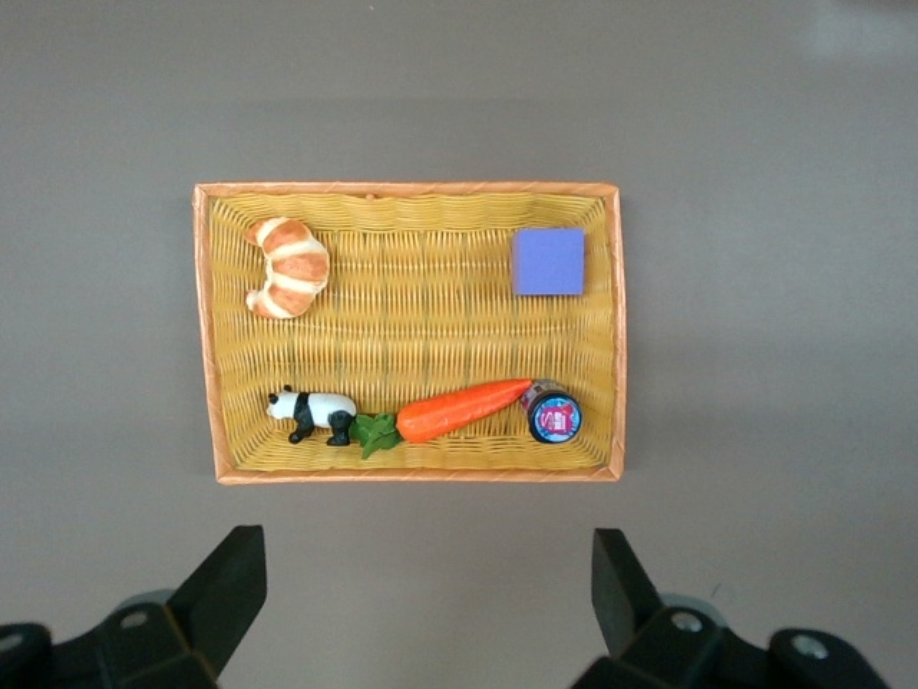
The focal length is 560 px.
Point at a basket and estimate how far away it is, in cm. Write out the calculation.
Location: (419, 316)
Edge pixels: (200, 333), (624, 329)
Apparent span = √((624 - 200)² + (333 - 329)²) = 424 px
True span ≈ 39.7 cm
Distance = focal length · true span / apparent span = 560 · 39.7 / 424 = 52.4 cm
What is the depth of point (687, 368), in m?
0.598
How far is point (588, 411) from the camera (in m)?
0.567
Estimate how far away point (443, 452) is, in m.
0.567
